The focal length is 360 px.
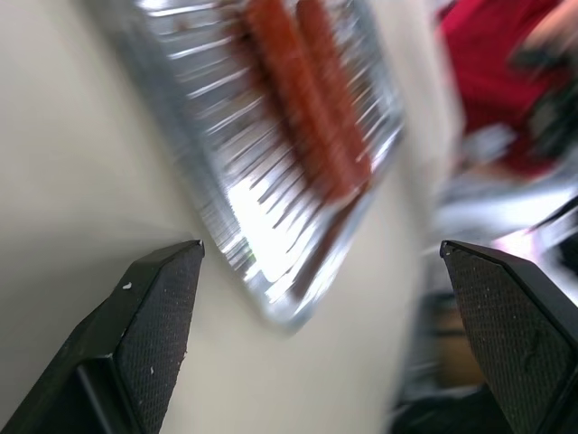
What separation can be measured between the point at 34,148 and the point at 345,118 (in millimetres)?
117

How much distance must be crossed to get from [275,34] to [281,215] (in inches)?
2.70

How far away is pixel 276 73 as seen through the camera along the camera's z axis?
14.2 cm

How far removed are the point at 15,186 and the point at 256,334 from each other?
3.04 inches

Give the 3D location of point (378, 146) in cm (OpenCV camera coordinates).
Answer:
(5.6, -4.5, 22.3)

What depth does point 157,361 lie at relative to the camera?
6.9 centimetres

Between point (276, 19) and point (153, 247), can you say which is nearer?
point (153, 247)

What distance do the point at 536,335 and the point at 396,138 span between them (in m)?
0.21

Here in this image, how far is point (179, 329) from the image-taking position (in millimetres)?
81

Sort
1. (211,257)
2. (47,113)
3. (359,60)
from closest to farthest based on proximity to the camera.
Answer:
1. (47,113)
2. (211,257)
3. (359,60)

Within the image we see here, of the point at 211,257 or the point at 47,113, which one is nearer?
the point at 47,113

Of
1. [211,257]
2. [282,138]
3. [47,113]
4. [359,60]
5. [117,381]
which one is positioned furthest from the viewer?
[359,60]

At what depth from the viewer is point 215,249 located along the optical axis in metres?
0.11

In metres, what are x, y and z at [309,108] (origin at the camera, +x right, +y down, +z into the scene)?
(0.008, -0.044, 0.143)

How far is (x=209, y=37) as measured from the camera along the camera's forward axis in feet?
0.39

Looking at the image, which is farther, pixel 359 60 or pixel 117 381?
pixel 359 60

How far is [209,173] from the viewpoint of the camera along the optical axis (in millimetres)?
110

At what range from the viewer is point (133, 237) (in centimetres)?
8.7

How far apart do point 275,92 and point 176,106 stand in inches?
2.13

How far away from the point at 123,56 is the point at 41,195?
4.3 cm

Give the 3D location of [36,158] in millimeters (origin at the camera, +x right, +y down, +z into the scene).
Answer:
(-54, -13, 75)

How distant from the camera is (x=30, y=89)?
76mm

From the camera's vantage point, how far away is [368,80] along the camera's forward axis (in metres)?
0.23
